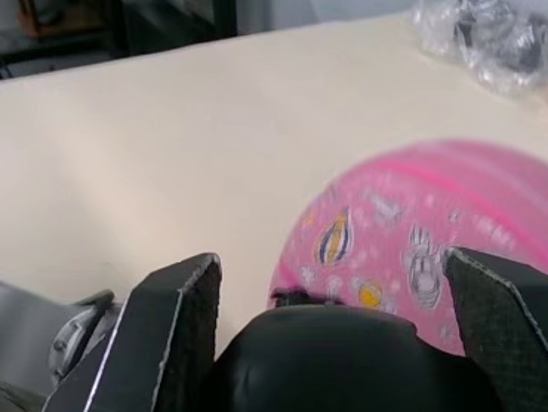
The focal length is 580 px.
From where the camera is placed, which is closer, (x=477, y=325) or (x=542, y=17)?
(x=477, y=325)

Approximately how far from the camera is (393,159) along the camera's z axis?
0.834 feet

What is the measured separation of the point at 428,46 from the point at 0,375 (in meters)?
0.71

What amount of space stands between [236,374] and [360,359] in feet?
0.05

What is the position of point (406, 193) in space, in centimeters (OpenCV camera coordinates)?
(5.2, -0.5, 23.2)

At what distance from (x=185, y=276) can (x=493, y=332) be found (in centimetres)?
4.3

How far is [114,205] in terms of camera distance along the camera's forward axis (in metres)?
0.51

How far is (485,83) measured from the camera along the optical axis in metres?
0.72

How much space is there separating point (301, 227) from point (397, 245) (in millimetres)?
60

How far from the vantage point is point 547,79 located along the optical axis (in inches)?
27.20

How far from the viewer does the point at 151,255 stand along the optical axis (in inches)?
17.66

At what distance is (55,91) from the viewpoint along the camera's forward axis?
710 mm

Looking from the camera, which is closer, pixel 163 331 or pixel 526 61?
pixel 163 331

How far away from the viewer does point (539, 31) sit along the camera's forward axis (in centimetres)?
70.0

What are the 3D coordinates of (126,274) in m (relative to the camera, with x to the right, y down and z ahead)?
(-0.112, 0.052, 0.430)

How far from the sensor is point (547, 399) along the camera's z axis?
2.46 inches

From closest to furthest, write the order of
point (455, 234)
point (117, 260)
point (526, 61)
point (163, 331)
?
point (163, 331)
point (455, 234)
point (117, 260)
point (526, 61)
